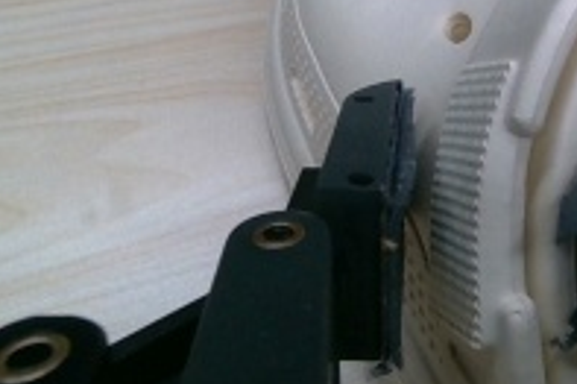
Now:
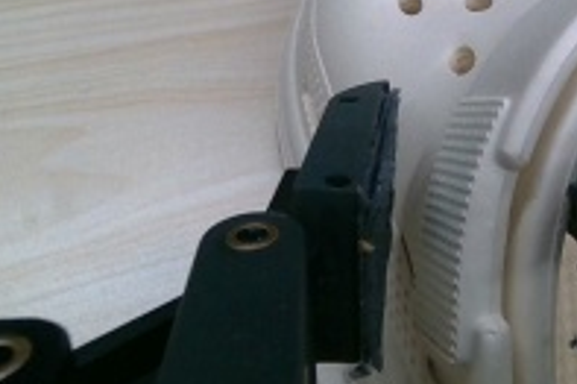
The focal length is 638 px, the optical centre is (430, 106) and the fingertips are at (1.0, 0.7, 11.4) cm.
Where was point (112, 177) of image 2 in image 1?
[169, 172]
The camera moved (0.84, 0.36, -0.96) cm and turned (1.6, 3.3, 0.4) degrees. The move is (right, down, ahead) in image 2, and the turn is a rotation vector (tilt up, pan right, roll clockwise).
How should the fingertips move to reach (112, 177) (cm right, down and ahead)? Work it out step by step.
Same point in image 1: (169, 172)
Lens distortion: small
Corrected for the turn = (169, 172) rotated by (-1.6, -3.3, -0.4) degrees = (125, 194)
Shift in y = 194 − 177 = 17 px
Pixels from centre = 194 − 106 = 88 px
Depth = (focal length × move down − pixels from centre × move ahead) / shift = (638 × 0.36 − 88 × (-0.96)) / 17 = (229.68 − (-84.48)) / 17 = 314.16 / 17 = 18.5 cm
Right of the camera = (x − centre x) × depth / focal length = (112 − 430) × 18.5 / 638 = -9.2 cm
Down from the camera = (y − centre y) × depth / focal length = (177 − 106) × 18.5 / 638 = 2.1 cm
From the fingertips = (right, down, depth) − fingertips = (-9.2, 2.1, 18.5) − (1.0, 0.7, 11.4) = (-10.2, 1.4, 7.1) cm
Between the fingers? no
